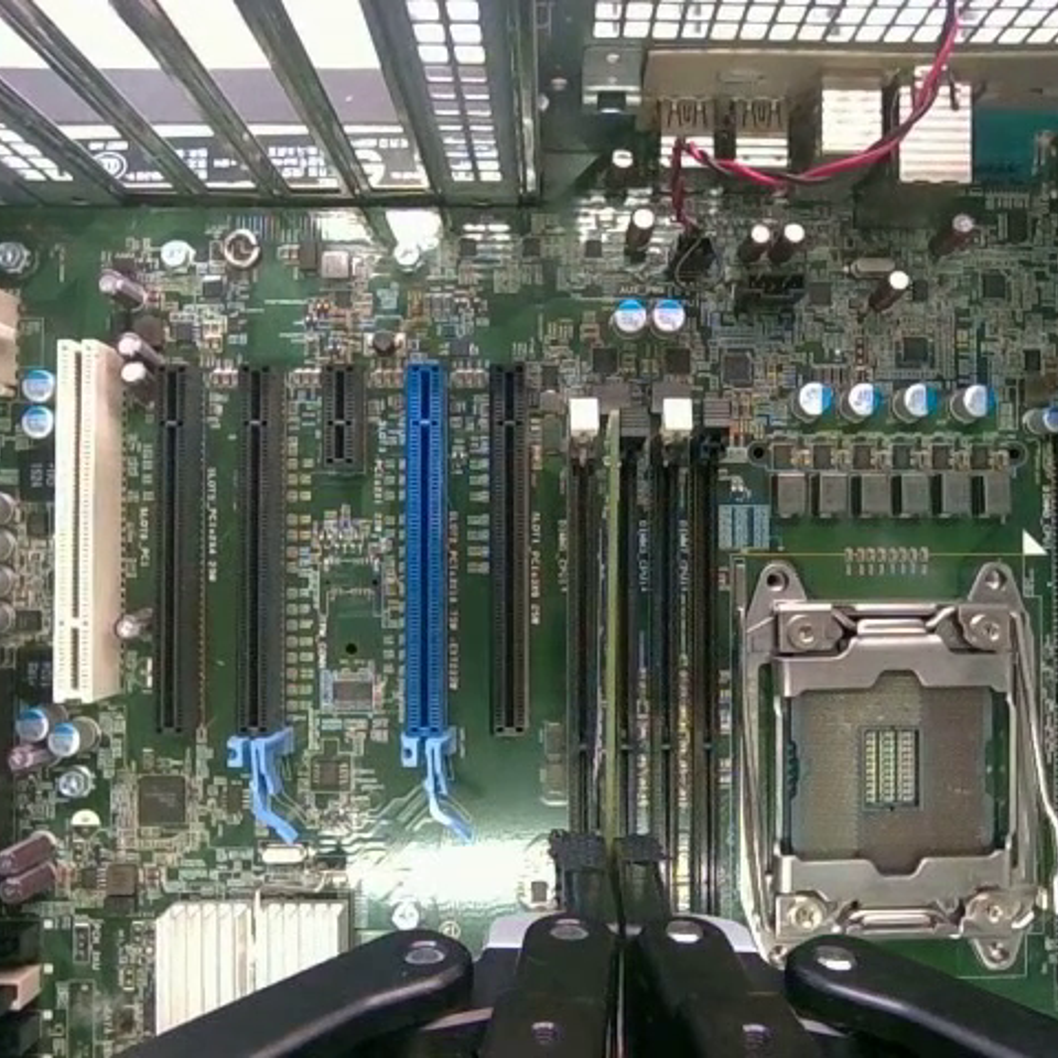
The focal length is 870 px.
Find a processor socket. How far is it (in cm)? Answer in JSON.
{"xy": [898, 814], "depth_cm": 21.8}
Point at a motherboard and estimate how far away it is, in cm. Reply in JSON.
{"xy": [474, 541], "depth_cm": 22.0}
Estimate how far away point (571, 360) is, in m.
0.222
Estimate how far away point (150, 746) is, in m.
0.218
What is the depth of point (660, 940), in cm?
10.0
